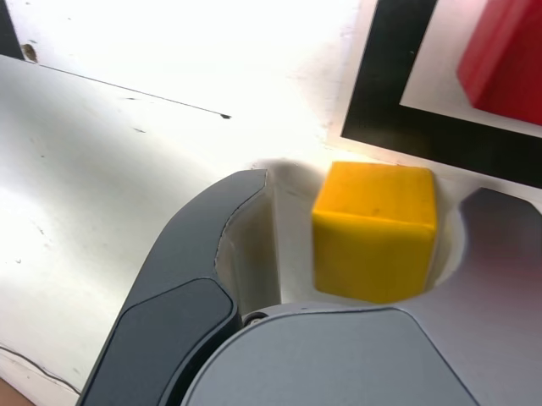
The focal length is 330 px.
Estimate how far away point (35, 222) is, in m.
0.26
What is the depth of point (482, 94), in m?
0.08
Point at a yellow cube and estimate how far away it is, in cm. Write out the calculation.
Location: (375, 211)
Edge pixels: (314, 229), (433, 237)
Apparent span = sqrt((433 - 314)^2 + (237 - 229)^2) = 119 px
Actual span: about 3.8 cm
Distance from the camera = focal length * actual span / apparent span = 330 * 3.8 / 119 = 10.5 cm
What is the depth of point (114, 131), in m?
0.18
